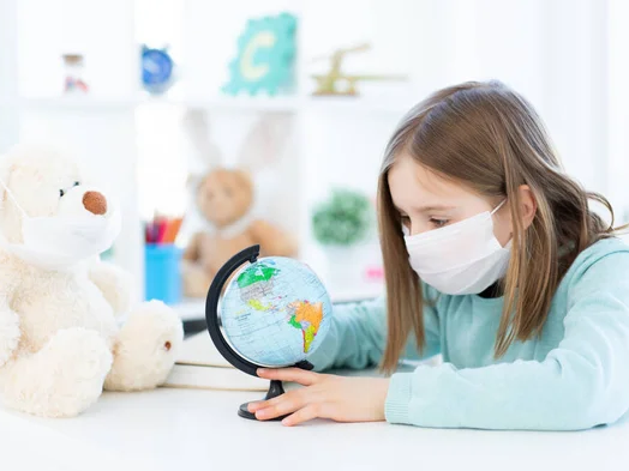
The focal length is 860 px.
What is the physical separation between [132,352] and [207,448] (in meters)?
0.28

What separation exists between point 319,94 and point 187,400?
1.43 m

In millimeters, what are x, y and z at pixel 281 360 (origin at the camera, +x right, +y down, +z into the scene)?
(-39, 146, 1011)

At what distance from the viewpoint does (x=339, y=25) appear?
2.60 m

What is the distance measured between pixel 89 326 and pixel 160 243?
1153 mm

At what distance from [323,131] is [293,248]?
409 mm

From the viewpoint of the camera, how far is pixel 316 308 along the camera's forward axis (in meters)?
1.00

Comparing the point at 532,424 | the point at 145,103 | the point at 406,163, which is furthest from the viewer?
the point at 145,103

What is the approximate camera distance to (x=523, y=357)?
126cm

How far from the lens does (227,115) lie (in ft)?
7.75

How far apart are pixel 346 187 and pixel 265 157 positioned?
27 centimetres

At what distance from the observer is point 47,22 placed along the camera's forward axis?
6.86 ft

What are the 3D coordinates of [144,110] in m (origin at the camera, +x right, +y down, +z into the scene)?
(-0.46, -0.34, 2.36)

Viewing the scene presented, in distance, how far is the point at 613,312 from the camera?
1.03 metres

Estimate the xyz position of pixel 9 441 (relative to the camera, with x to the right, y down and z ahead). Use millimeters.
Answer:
(-362, 245, 1022)

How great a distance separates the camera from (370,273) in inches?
101

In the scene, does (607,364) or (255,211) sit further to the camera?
(255,211)

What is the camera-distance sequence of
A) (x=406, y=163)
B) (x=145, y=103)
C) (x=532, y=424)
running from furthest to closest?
(x=145, y=103), (x=406, y=163), (x=532, y=424)

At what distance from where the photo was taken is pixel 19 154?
1061mm

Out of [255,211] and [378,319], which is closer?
[378,319]

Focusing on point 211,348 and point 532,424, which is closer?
point 532,424

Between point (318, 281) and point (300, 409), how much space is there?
15 cm

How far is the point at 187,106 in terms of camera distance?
2.18 metres
